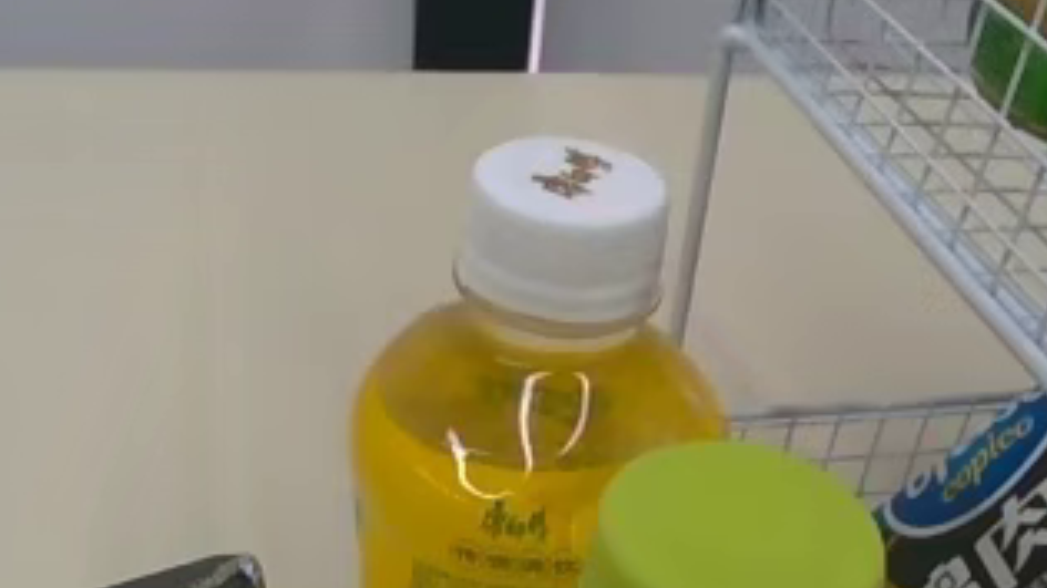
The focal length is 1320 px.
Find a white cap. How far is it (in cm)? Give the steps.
Pixel: (566, 230)
Edge pixels: (468, 218), (663, 242)
Apparent span = sqrt((663 - 468)**2 + (242 - 218)**2) = 196 px
Real span ~ 2.8 cm
Distance from the camera = focal length * real span / apparent span = 1320 * 2.8 / 196 = 18.9 cm
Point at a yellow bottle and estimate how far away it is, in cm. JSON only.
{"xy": [506, 406], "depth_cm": 19.6}
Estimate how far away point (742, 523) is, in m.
0.132
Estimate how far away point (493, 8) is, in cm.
74.2
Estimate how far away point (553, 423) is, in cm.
19.5
